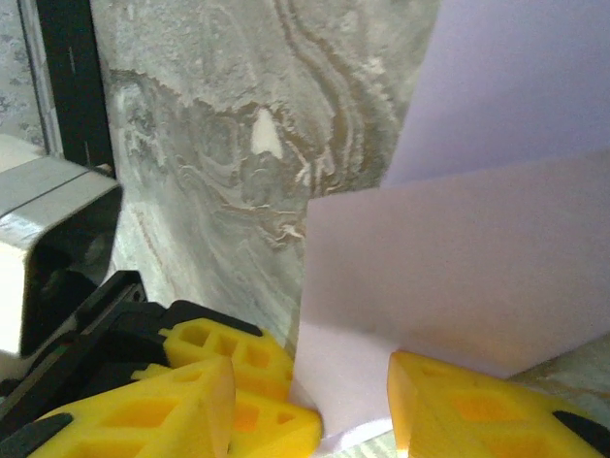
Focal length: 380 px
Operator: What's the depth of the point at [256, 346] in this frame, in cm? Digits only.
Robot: 14.7
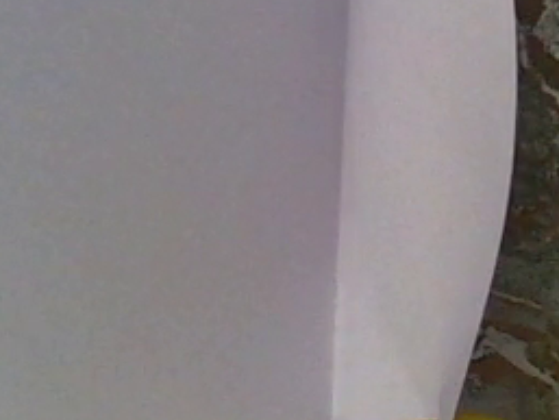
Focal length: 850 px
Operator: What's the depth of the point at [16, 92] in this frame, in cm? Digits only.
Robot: 10.6
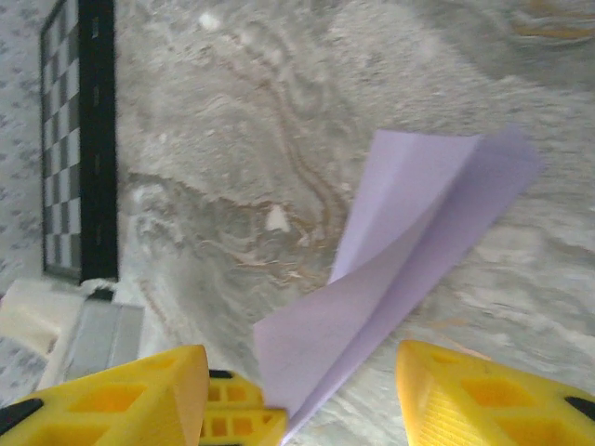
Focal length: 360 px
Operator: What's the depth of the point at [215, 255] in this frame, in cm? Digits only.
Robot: 28.5
